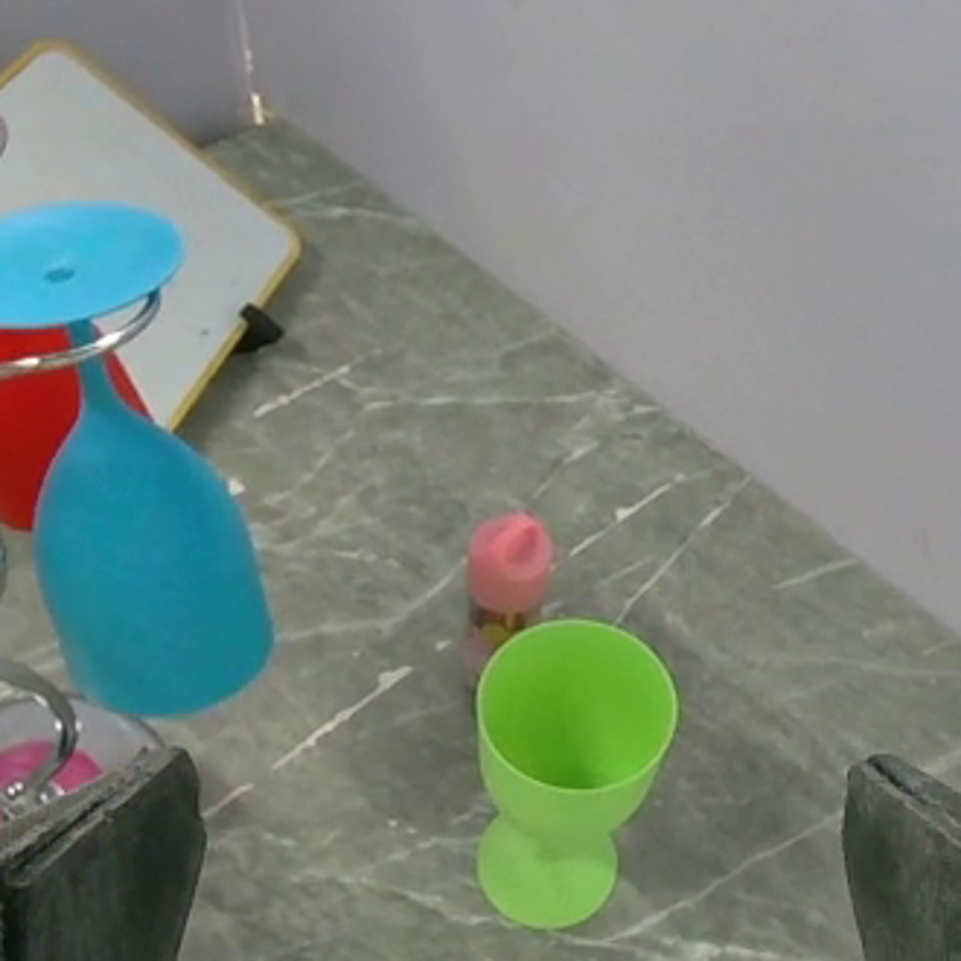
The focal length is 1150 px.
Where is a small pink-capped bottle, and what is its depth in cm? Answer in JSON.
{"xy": [508, 554], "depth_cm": 56.2}
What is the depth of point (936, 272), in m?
0.59
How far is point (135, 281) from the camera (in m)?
0.34
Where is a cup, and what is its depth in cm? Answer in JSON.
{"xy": [580, 703], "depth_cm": 52.4}
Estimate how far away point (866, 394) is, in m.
0.67
